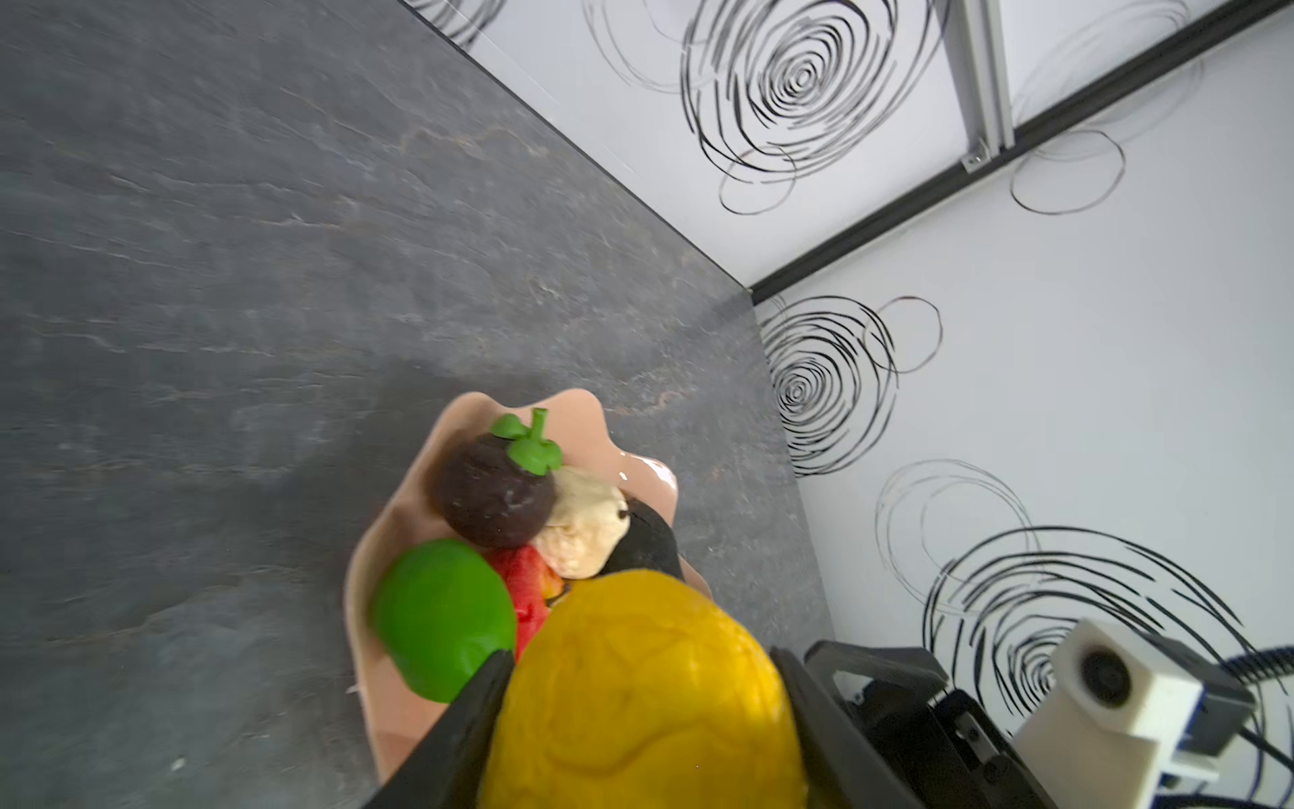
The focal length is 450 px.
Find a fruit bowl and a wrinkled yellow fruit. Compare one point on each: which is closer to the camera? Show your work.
Fruit bowl: pixel (402, 714), depth: about 19.6 cm
Wrinkled yellow fruit: pixel (644, 714), depth: about 6.4 cm
Depths: 6.4 < 19.6
Closer: wrinkled yellow fruit
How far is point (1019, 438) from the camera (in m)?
0.62
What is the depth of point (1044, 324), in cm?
62.7
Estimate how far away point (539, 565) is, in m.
0.25
